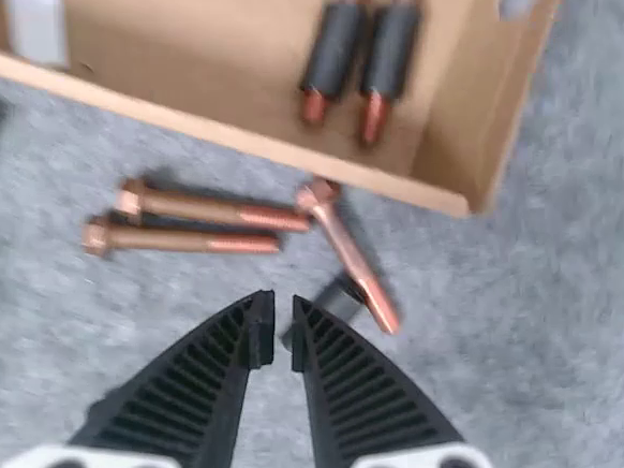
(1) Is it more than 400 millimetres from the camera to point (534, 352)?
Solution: Nope.
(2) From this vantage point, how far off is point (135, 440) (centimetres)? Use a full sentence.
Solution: Relative to the camera, point (135, 440) sits at a depth of 8.1 centimetres.
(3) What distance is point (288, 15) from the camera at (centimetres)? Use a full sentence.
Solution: Along the camera's viewing axis, point (288, 15) is 18.1 centimetres out.
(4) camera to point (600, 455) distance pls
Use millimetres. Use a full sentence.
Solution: Along the camera's viewing axis, point (600, 455) is 224 millimetres out.
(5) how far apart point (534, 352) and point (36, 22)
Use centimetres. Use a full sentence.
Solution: The distance from point (534, 352) to point (36, 22) is 24.0 centimetres.
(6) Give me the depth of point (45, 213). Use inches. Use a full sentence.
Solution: Point (45, 213) appears at a camera distance of 7.5 inches.
